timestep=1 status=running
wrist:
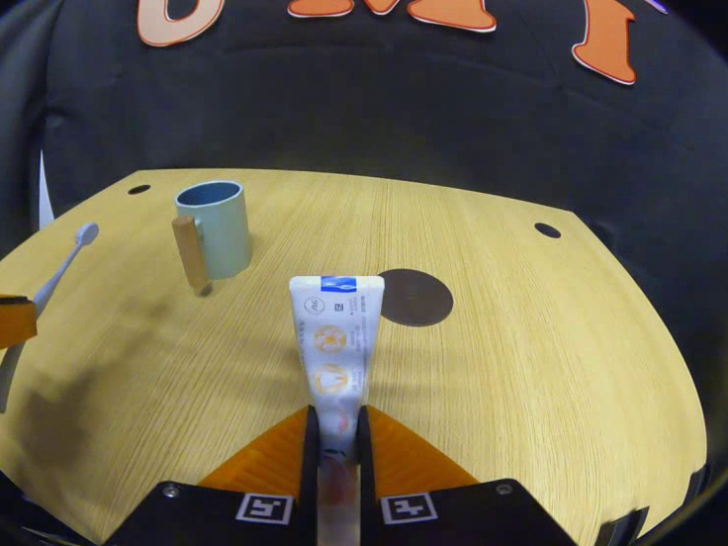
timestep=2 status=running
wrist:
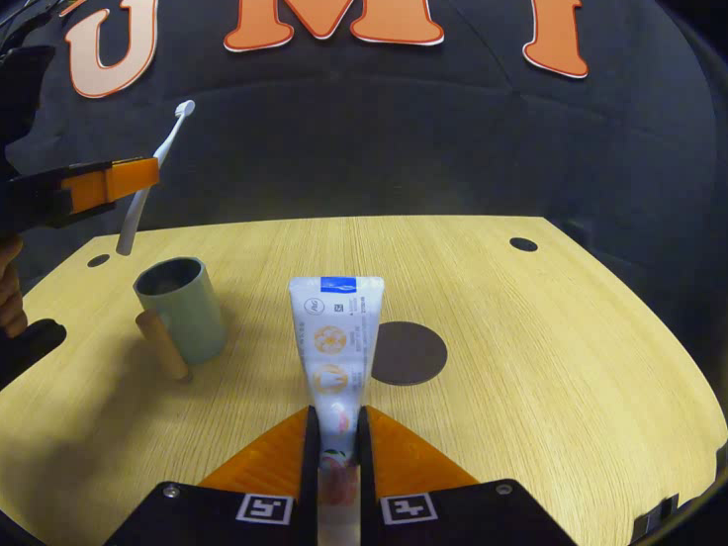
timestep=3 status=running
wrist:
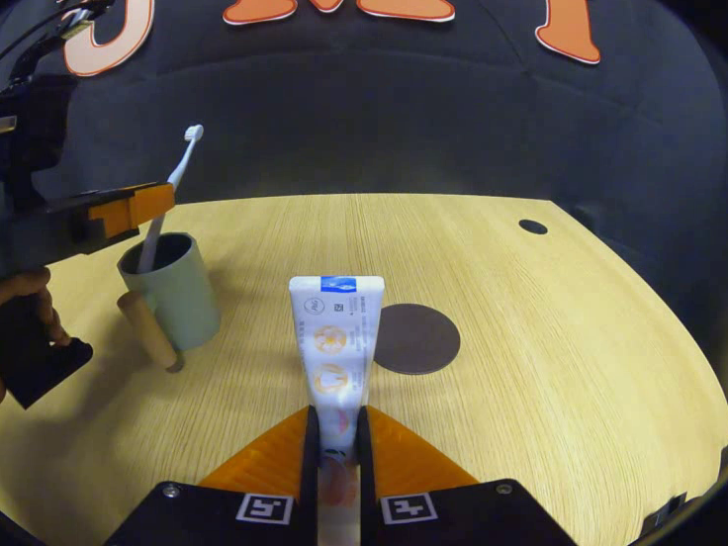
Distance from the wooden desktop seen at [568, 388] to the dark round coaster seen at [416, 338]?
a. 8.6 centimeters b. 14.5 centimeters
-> b
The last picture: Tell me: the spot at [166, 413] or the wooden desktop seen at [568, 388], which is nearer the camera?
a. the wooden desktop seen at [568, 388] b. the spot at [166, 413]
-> b
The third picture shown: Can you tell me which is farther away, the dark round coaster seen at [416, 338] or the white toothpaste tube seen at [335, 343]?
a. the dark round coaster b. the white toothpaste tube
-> a
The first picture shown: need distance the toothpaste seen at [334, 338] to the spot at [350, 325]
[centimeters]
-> 0.9 centimeters.
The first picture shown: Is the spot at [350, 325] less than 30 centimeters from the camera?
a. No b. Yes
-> b
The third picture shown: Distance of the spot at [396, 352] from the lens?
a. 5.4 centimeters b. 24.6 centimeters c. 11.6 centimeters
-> b
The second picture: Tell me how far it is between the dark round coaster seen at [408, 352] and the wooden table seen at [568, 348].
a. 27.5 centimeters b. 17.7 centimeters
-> b
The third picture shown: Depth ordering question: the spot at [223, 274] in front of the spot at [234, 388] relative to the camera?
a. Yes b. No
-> b
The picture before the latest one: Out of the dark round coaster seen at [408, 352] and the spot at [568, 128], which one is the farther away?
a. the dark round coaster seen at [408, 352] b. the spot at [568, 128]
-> b
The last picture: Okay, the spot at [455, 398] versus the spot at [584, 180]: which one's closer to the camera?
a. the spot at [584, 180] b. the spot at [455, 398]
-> b
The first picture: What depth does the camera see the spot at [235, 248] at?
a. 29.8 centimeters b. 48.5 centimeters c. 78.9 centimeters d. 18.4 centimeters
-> a
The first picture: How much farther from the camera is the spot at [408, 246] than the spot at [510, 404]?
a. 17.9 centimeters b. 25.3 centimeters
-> a
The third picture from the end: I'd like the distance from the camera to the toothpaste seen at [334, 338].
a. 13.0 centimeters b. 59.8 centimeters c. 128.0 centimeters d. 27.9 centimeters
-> a
